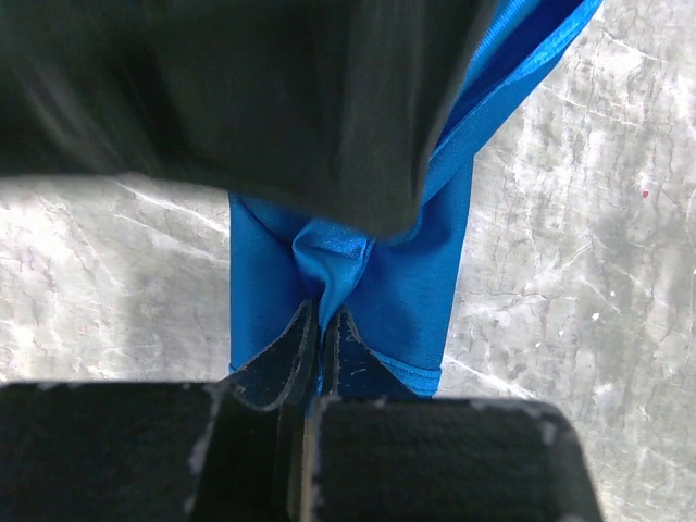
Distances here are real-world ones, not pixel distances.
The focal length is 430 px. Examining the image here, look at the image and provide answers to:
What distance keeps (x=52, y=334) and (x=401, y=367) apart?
134 millimetres

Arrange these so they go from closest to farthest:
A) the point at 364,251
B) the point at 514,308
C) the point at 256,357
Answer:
the point at 256,357
the point at 364,251
the point at 514,308

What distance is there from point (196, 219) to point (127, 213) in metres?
0.02

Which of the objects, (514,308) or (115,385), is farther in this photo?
(514,308)

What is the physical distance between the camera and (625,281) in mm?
170

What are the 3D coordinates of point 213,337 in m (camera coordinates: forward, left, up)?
(0.165, 0.051, -0.029)

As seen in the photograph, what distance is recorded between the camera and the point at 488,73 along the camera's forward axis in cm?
14.4

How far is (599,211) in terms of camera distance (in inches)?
6.41

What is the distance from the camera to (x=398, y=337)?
6.36 inches

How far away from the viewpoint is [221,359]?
167 mm

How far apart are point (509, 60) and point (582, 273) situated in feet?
0.28

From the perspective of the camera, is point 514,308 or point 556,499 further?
point 514,308

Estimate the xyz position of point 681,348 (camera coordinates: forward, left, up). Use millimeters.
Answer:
(179, -143, -36)

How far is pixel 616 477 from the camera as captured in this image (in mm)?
193

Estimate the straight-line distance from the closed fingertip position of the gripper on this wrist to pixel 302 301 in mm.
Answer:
12

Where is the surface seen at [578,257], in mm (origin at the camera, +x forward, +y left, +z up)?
(166, -91, 3)

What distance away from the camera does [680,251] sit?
0.554 ft

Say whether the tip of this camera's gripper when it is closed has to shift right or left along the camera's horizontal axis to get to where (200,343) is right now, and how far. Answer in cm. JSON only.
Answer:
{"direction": "left", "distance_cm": 5.1}

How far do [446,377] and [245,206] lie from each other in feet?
0.34

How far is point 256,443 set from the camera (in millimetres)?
47

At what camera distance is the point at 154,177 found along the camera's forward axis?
5.87 inches

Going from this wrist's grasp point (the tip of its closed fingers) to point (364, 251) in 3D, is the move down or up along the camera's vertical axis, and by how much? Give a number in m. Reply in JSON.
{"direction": "up", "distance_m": 0.022}

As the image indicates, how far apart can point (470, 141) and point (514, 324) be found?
0.246 feet

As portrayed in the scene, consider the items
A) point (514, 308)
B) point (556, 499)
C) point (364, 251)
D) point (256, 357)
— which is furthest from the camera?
point (514, 308)

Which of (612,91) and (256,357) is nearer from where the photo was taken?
(256,357)

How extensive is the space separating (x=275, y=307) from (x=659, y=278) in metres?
0.15

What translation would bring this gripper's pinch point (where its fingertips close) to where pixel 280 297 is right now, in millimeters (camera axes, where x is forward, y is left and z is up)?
(7, 18, 5)
